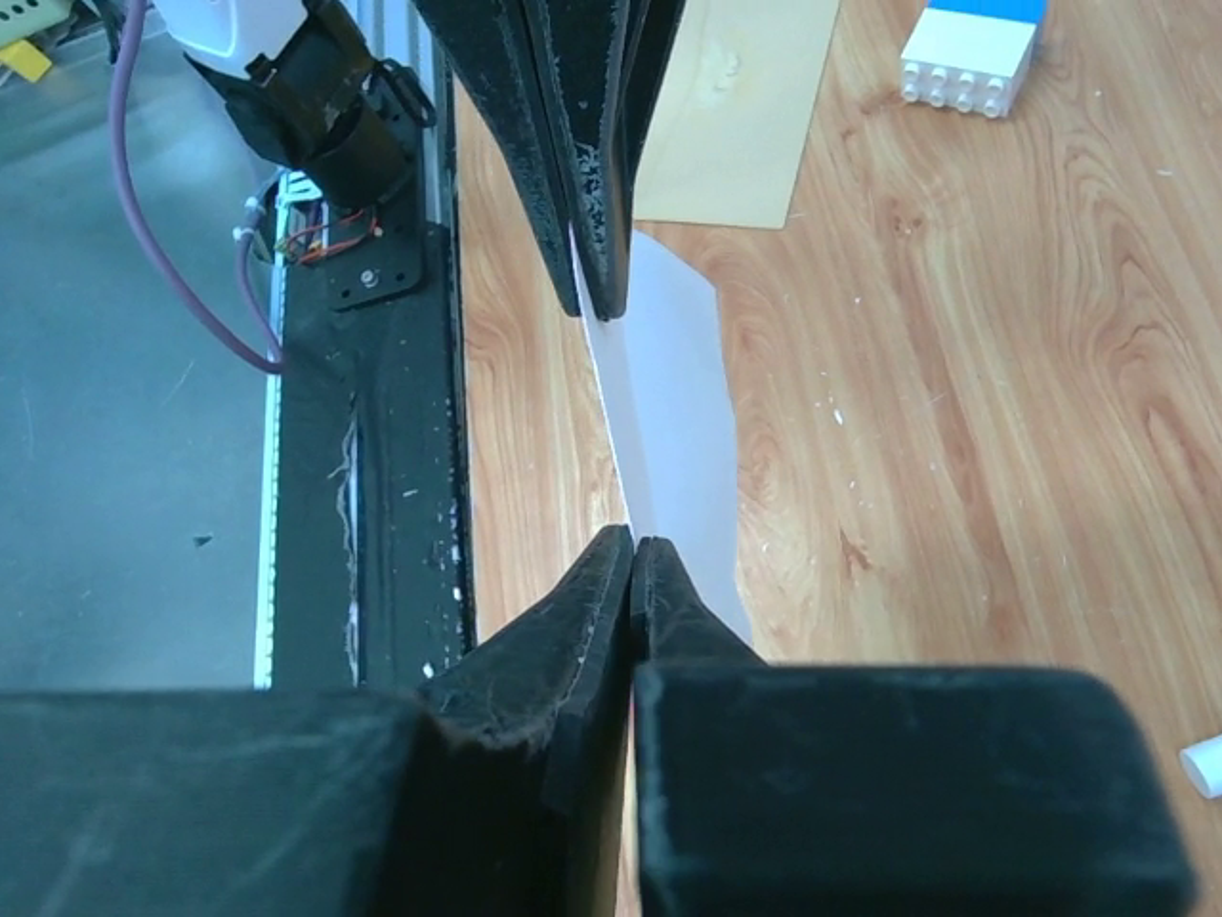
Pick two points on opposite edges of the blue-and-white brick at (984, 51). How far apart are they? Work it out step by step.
Physical size ≈ 6.7 cm
Endpoints: (911, 37), (1029, 61)
Size in the image = √((1029 - 911)² + (61 - 37)²) = 120 px
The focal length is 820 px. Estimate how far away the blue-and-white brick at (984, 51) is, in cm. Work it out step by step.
Distance = focal length × physical size / size in the image = 820 × 6.7 / 120 = 45.8 cm
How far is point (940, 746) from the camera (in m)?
0.03
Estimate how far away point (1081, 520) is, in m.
0.38
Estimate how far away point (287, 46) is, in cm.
43.8
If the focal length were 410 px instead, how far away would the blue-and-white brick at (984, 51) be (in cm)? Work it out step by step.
Distance = focal length × physical size / size in the image = 410 × 6.7 / 120 = 22.9 cm
